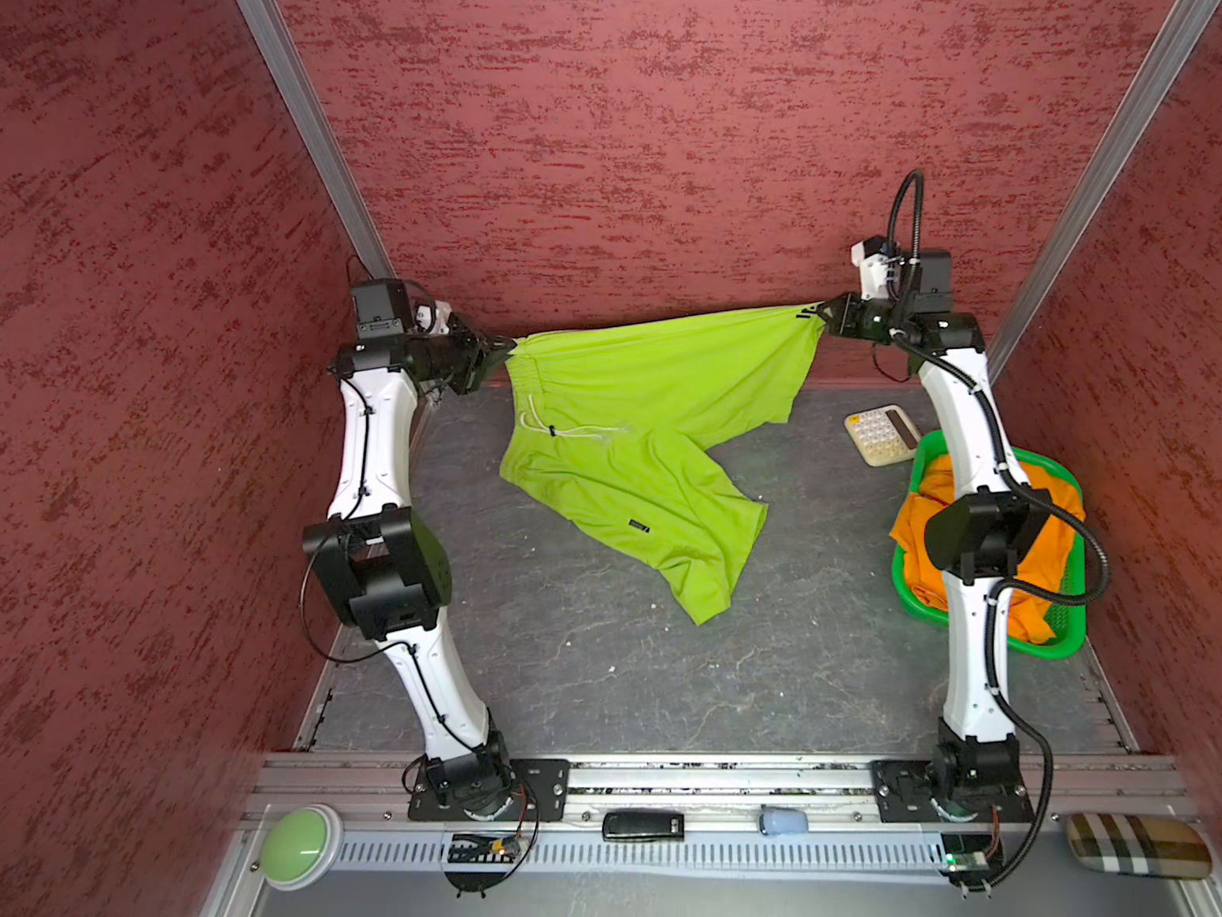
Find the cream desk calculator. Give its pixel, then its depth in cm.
(883, 436), 113.9 cm
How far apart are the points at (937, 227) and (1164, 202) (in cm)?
30.6
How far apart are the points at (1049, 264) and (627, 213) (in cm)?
76.4
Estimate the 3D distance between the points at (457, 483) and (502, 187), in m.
0.531
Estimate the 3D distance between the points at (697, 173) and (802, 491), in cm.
59.1
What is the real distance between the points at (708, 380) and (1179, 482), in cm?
68.5
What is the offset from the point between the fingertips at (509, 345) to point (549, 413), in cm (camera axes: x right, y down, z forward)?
2.9, 9.9, 13.1
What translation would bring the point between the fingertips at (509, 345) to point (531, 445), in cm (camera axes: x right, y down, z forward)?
-1.2, 15.4, 16.6
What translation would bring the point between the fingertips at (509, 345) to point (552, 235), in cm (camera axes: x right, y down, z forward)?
3.5, -21.5, 13.1
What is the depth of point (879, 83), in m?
0.822
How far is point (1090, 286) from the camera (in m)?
0.958
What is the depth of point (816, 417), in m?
1.208
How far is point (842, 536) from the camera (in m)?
1.017
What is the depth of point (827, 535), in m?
1.020
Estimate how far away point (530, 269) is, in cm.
105.8
